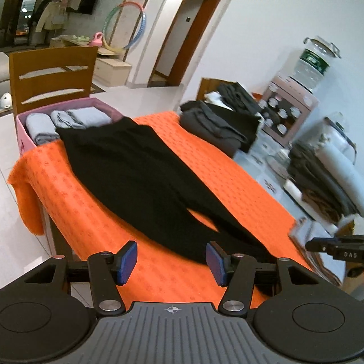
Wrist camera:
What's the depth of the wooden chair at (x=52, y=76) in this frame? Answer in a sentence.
The wooden chair at (x=52, y=76) sits about 67.8cm away.
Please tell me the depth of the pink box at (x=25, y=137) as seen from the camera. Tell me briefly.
Depth: 54.9cm.
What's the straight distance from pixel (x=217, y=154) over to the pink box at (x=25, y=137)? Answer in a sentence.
My estimate is 64.5cm.
